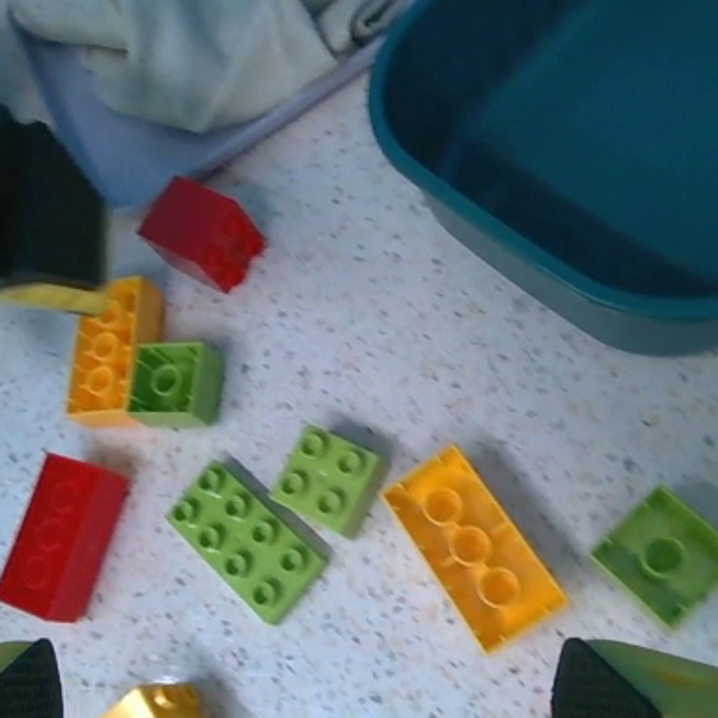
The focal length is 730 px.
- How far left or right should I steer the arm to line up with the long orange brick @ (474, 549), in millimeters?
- About 57mm right, I think.
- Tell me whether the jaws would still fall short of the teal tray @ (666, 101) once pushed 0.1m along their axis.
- Yes
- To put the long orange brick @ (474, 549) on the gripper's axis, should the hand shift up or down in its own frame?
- Shift down.
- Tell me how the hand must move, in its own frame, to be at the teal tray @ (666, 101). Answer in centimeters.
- It's 14.2cm right, 5.4cm up and 23.9cm forward.
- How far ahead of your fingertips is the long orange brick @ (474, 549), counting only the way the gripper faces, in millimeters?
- Estimated 127mm.
